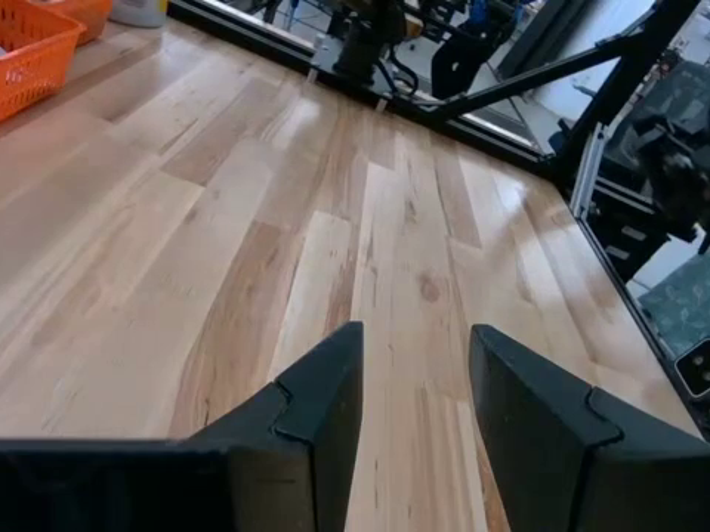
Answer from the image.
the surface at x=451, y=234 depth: 494 mm
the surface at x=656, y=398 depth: 402 mm
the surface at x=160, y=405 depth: 236 mm
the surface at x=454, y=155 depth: 680 mm
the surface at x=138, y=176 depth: 370 mm
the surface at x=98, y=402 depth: 226 mm
